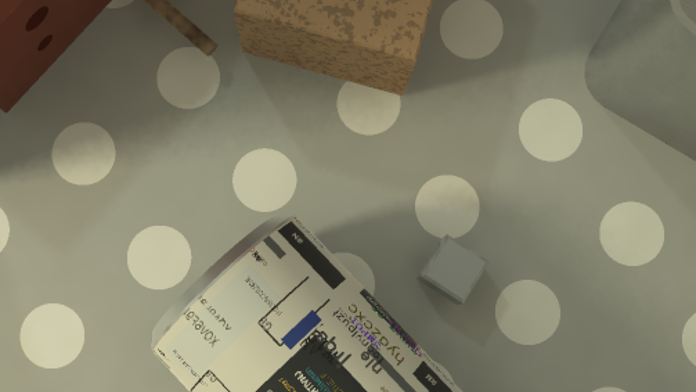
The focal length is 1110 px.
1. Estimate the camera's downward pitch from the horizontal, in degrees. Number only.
82
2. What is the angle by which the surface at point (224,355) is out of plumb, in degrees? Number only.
63
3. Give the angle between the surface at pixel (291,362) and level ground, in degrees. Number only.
1
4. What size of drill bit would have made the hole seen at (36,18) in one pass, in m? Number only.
0.01
